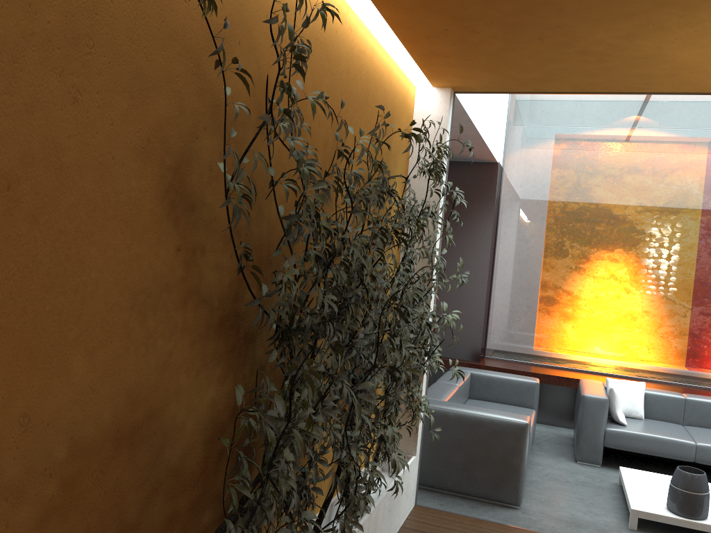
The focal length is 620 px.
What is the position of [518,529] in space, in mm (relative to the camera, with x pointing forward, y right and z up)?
(4201, 1111, -1798)

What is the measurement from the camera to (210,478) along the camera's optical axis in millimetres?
2180

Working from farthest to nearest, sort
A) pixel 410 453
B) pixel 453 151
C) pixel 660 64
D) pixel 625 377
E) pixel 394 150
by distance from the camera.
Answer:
1. pixel 625 377
2. pixel 453 151
3. pixel 410 453
4. pixel 394 150
5. pixel 660 64

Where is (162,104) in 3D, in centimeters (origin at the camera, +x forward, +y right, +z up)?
(174, -54, 46)

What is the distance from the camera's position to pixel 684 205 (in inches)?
279

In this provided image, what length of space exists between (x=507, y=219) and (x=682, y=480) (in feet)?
13.1

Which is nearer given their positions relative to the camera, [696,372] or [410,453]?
[410,453]

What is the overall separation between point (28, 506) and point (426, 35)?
286 centimetres

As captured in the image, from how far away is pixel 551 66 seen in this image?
364cm

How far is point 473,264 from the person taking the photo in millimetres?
7389

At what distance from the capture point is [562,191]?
7.52 meters

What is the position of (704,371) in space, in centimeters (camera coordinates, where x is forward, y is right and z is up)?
(702, 398, -120)

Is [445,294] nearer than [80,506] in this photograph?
No

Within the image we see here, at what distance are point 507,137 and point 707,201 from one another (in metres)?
2.39

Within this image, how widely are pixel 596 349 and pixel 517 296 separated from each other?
1103mm

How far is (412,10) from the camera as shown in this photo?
2998 millimetres

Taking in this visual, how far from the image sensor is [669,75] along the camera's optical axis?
361 cm

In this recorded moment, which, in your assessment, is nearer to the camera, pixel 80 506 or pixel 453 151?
pixel 80 506

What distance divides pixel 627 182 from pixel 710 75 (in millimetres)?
3911

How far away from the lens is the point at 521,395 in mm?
6244

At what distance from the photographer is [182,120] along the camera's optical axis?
183 cm

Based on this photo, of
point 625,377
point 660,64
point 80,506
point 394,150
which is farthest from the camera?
point 625,377

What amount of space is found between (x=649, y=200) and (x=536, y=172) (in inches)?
52.4
